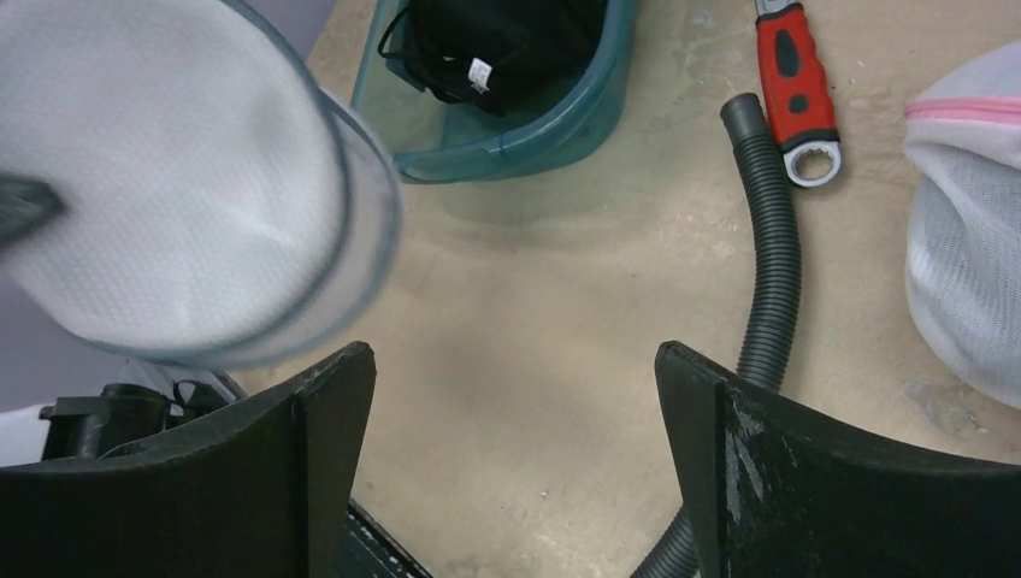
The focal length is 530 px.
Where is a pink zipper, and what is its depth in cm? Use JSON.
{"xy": [944, 108], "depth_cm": 20.5}
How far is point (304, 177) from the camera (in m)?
0.212
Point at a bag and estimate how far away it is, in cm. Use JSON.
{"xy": [962, 145], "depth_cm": 19.8}
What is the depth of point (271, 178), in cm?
21.5
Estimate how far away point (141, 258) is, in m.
0.221
